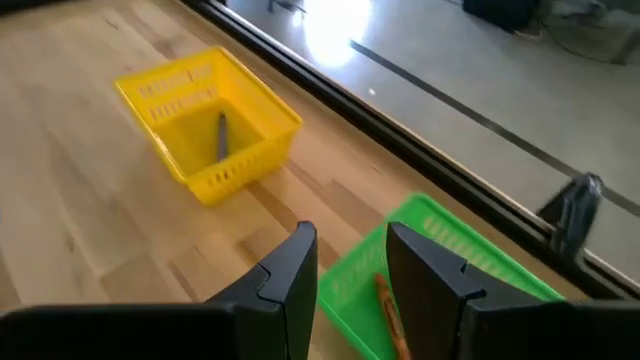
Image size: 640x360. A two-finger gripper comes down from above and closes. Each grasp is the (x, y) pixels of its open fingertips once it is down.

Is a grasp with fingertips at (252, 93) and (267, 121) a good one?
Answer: No

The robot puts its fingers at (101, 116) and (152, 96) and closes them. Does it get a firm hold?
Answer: No

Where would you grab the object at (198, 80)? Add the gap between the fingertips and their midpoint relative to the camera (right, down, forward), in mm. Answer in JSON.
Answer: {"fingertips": [[125, 141], [179, 141]], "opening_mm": 48, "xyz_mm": [-160, -35, 295]}

